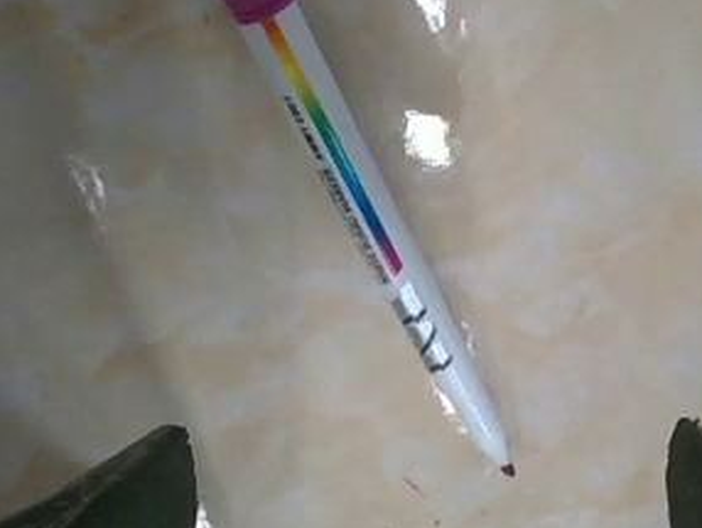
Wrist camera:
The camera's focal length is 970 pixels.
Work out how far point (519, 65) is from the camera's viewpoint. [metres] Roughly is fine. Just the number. 0.18
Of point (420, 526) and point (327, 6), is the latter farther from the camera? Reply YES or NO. NO.
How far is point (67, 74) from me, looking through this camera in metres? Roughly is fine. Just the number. 0.17
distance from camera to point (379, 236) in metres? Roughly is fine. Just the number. 0.19
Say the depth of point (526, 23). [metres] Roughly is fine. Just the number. 0.18
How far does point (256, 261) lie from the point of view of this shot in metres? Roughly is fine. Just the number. 0.19
